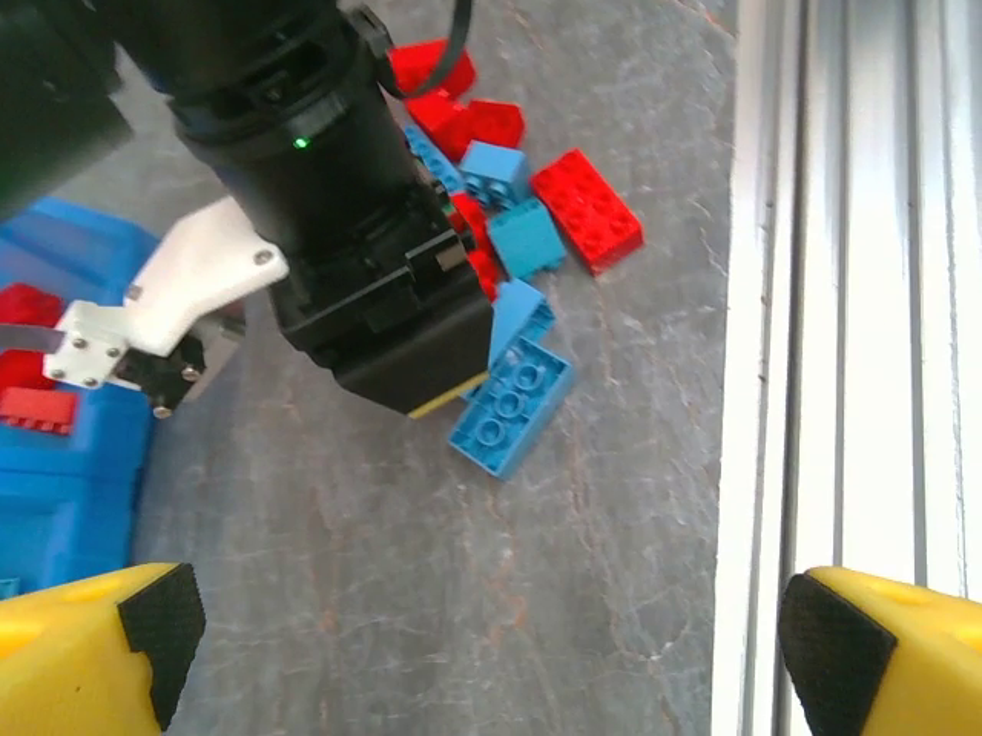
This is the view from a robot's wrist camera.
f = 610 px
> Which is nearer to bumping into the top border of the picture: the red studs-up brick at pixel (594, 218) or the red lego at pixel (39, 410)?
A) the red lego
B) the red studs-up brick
B) the red studs-up brick
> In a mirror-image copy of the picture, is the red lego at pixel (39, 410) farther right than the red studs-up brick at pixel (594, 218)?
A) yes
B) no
A) yes
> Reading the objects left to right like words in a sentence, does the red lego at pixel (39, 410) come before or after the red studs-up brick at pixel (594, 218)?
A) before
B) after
A) before
